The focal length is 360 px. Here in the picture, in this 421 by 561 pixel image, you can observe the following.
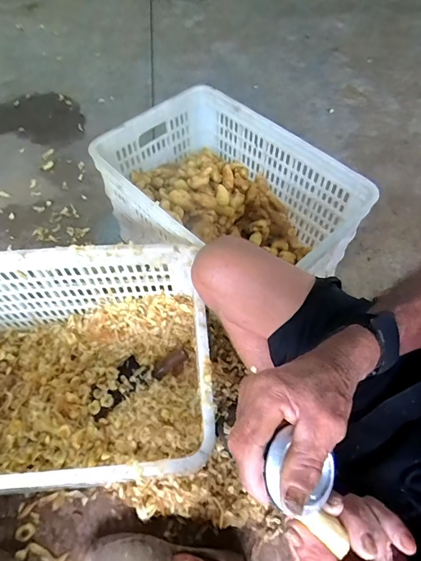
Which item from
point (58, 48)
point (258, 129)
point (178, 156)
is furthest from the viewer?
point (58, 48)

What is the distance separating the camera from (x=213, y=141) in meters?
1.005

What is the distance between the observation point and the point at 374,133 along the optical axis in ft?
4.063

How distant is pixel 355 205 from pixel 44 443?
787 mm

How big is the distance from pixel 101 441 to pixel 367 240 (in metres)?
0.825

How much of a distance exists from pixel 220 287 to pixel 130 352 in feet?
1.093

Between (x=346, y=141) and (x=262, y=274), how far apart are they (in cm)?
100.5

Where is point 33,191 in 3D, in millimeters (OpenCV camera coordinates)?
(-539, -273, 1122)

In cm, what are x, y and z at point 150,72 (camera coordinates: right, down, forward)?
(-24.1, -82.9, 146.6)

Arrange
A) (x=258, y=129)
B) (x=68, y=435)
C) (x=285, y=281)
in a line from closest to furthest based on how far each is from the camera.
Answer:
(x=285, y=281)
(x=68, y=435)
(x=258, y=129)

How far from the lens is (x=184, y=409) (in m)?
0.686

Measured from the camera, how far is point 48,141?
1248mm

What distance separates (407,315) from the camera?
0.327 m

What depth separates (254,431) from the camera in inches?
9.88

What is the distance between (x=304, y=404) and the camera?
0.265 m

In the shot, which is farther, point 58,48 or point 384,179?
point 58,48

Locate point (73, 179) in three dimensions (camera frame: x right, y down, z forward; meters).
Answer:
(-0.427, -0.315, 1.150)

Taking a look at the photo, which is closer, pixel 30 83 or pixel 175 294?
pixel 175 294

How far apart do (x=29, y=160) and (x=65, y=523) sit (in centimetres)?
105.0

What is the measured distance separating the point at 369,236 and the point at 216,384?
23.59 inches

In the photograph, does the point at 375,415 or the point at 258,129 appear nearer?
the point at 375,415

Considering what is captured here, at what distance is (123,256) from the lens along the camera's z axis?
64.6 centimetres

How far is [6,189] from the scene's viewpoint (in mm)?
1127
